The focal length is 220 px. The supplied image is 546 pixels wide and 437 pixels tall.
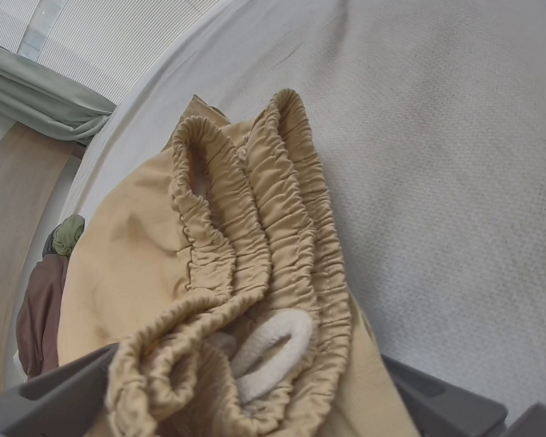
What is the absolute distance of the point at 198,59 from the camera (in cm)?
31.4

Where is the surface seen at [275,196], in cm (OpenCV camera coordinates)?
(0.1, -0.8, 8.5)

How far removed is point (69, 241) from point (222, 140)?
45.4 centimetres

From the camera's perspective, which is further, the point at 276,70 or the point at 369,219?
the point at 276,70

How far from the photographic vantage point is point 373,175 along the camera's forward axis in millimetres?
92

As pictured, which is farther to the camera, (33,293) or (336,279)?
(33,293)

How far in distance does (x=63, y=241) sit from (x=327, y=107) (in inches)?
20.50

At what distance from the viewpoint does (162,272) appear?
0.376 feet

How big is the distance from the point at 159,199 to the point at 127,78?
1.316 m

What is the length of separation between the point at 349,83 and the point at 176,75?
0.381m

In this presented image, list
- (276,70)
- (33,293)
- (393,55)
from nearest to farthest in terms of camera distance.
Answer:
(393,55)
(276,70)
(33,293)

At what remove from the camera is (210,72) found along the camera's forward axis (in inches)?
9.89

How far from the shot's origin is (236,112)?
0.561ft

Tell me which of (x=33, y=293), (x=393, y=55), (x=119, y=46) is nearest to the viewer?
(x=393, y=55)

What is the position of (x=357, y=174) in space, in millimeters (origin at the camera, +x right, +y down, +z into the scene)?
(37, -19, 97)

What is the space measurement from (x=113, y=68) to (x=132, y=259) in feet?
4.412

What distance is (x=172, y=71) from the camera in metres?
0.400

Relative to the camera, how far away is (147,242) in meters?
0.126

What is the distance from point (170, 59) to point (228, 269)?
0.617 m

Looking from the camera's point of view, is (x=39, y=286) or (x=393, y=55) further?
(x=39, y=286)

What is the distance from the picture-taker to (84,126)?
879 mm

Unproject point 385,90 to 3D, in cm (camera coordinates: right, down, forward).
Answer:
(6.0, -6.5, 10.3)

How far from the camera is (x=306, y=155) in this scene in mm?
92
